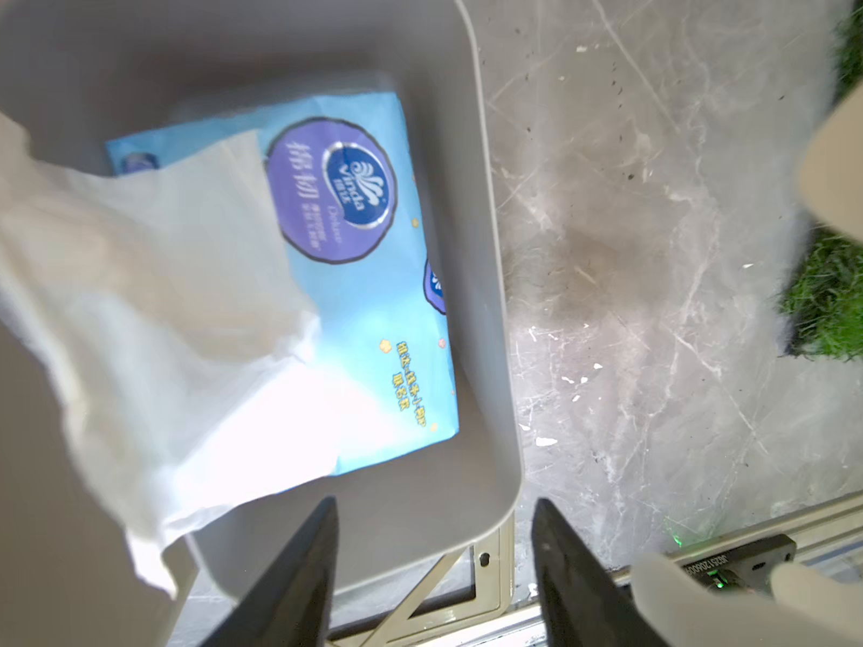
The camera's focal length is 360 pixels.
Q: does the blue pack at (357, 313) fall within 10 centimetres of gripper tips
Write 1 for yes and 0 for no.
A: 1
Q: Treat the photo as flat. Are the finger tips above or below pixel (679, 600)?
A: above
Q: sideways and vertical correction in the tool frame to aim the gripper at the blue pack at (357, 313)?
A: 2.7 centimetres left, 2.8 centimetres up
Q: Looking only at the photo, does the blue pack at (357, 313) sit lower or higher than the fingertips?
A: higher
